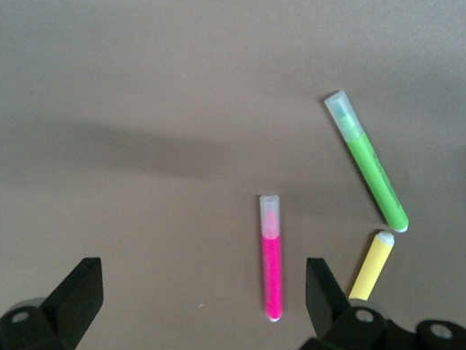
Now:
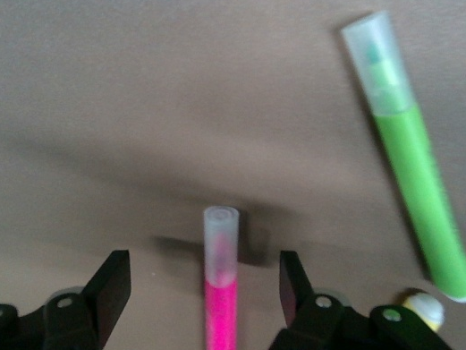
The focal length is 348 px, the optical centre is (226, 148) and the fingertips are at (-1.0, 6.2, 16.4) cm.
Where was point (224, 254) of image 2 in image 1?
[272, 220]
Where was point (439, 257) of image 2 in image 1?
[387, 209]
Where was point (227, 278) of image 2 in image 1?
[275, 234]
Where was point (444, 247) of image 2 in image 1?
[388, 203]
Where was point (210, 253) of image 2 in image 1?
[265, 220]
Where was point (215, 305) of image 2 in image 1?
[268, 250]
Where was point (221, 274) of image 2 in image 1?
[271, 231]
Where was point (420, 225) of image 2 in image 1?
[375, 193]
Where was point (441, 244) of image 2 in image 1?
[387, 202]
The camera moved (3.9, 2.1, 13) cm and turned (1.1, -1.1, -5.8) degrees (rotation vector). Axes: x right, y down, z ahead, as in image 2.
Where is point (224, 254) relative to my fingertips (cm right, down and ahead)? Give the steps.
Match in image 1: (272, 220)
Lens distortion: small
Without the rotation = (272, 220) rotated by (-1.1, 1.1, 5.8) degrees = (271, 232)
Parallax in x = 271 − 224 = 47 px
Pixels from centre = 271 − 226 = 45 px
Depth = (focal length × move right − pixels from centre × move ahead) / parallax = (348 × 3.9 − 45 × 13) / 47 = (1357.2 − 585) / 47 = 772.2 / 47 = 16.4 cm
Right of the camera = (x − centre x) × depth / focal length = (224 − 226) × 16.4 / 348 = -0.1 cm
Down from the camera = (y − centre y) × depth / focal length = (254 − 148) × 16.4 / 348 = 5.0 cm
From the fingertips = (right, down, depth) − fingertips = (-0.1, 5.0, 16.4) − (-1.0, 6.2, 16.4) = (0.9, -1.2, 0.0) cm
Between the fingers? maybe
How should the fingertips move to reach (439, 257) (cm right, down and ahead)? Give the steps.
Match in image 1: (387, 209)
Lens distortion: small
Without the rotation = (387, 209) rotated by (-1.1, 1.1, 5.8) degrees = (388, 233)
Parallax in x = 388 − 439 = -51 px
Pixels from centre = 388 − 226 = 162 px
Depth = (focal length × move right − pixels from centre × move ahead) / parallax = (348 × 3.9 − 162 × 13) / (-51) = (1357.2 − 2106) / (-51) = -748.8 / (-51) = 14.7 cm
Right of the camera = (x − centre x) × depth / focal length = (439 − 226) × 14.7 / 348 = 9.0 cm
Down from the camera = (y − centre y) × depth / focal length = (257 − 148) × 14.7 / 348 = 4.6 cm
From the fingertips = (right, down, depth) − fingertips = (9.0, 4.6, 14.7) − (-1.0, 6.2, 16.4) = (10.0, -1.6, -1.7) cm
Between the fingers? no
